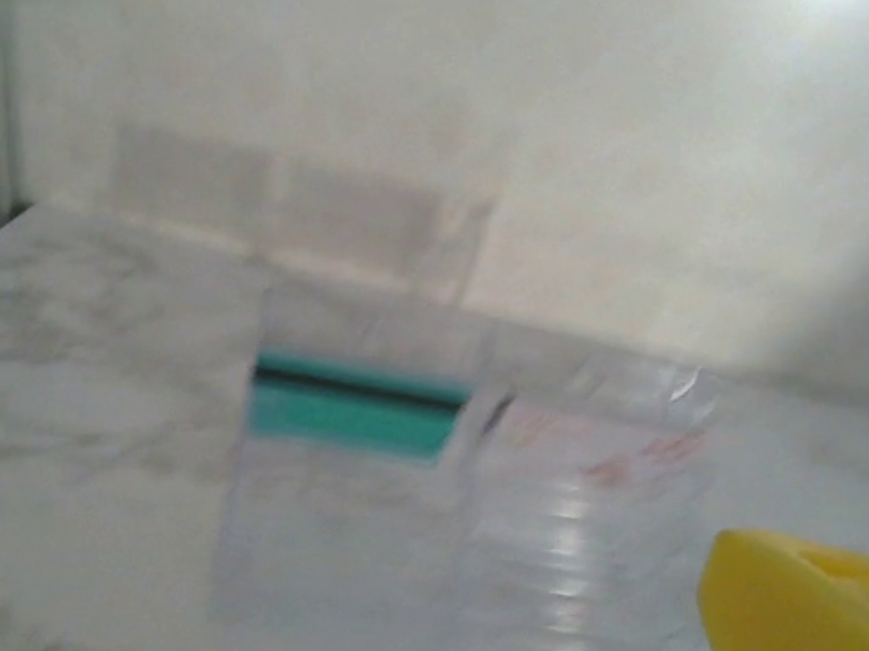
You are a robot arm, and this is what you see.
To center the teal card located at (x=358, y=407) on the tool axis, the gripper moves 0.005m to the right and 0.093m down.
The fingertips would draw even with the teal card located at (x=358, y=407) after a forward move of 0.172m.
